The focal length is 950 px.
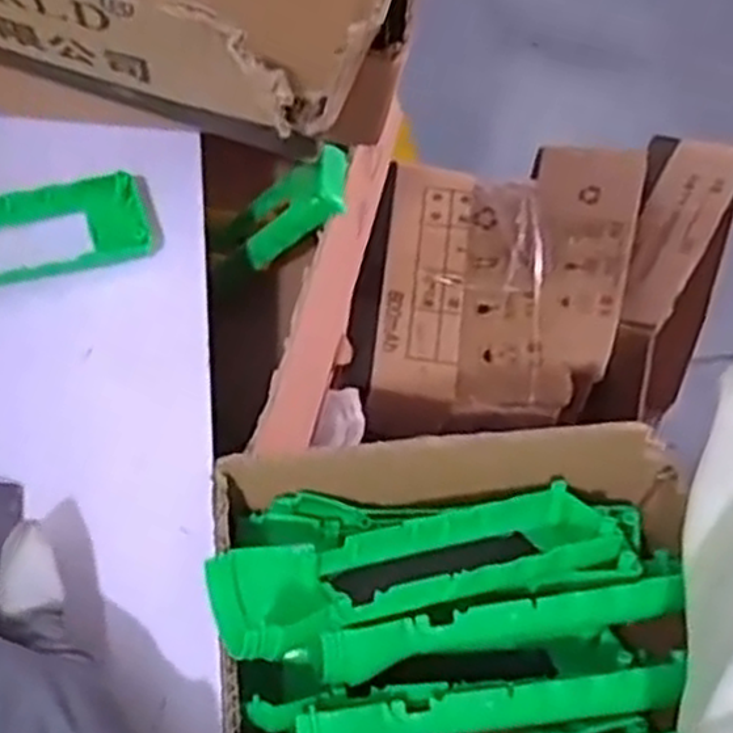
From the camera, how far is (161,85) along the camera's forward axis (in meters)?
0.345

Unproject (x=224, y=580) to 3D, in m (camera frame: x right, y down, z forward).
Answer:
(-0.056, 0.085, 0.371)

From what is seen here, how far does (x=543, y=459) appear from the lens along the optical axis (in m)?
0.438

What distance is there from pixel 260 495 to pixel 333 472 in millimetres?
35

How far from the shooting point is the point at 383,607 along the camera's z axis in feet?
1.180

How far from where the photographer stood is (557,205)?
0.802 meters

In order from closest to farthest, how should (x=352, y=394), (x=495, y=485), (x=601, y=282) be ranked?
1. (x=495, y=485)
2. (x=352, y=394)
3. (x=601, y=282)

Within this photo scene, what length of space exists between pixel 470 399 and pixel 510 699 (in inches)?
14.31

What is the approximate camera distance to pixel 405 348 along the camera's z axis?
0.724 meters

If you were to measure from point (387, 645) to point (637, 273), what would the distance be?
511 millimetres

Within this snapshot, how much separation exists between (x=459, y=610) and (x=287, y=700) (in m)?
0.077

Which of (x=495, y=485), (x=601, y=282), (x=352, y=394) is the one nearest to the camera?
(x=495, y=485)

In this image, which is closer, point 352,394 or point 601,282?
point 352,394

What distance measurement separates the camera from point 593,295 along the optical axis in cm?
76.3

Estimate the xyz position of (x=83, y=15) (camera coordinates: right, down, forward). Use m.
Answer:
(-0.093, -0.115, 0.306)

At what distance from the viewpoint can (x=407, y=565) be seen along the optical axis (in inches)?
15.87

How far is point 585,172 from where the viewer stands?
0.813 metres

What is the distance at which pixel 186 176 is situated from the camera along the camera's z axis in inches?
17.51

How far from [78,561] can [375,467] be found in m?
0.135

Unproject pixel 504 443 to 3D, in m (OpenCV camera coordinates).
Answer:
(0.057, 0.034, 0.427)

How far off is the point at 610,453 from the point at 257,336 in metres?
0.319

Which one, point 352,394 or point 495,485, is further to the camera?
point 352,394
